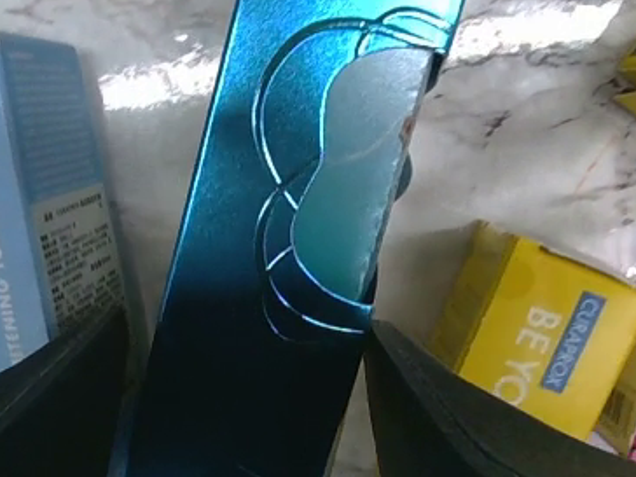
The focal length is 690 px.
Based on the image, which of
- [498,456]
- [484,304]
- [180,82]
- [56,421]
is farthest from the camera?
[180,82]

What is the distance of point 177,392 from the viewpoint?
0.13 metres

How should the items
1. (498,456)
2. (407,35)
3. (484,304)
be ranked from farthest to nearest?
1. (484,304)
2. (407,35)
3. (498,456)

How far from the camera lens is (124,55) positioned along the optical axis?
16.5 centimetres

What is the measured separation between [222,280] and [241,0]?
2.02 inches

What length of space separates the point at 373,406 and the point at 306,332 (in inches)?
0.85

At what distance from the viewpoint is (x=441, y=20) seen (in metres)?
0.12

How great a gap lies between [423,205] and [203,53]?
6.7 centimetres

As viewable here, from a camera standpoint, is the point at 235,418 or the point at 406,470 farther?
the point at 235,418

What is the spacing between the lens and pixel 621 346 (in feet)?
0.49

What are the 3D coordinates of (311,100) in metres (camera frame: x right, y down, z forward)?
(-0.001, -0.025, 0.125)

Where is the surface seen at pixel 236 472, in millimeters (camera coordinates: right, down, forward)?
(-16, 46, 134)

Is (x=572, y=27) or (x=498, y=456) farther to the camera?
(x=572, y=27)

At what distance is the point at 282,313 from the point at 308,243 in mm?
14

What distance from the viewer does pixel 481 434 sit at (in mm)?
85

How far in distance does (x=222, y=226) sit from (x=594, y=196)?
4.12 inches

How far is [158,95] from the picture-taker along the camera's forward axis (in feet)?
0.55

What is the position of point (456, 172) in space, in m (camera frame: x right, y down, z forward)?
(0.035, -0.017, 0.178)

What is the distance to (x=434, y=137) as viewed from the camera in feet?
0.58

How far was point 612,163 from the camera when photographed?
0.18 metres

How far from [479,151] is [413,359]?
7.8cm

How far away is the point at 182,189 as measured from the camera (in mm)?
172

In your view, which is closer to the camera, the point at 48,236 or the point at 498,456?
the point at 498,456
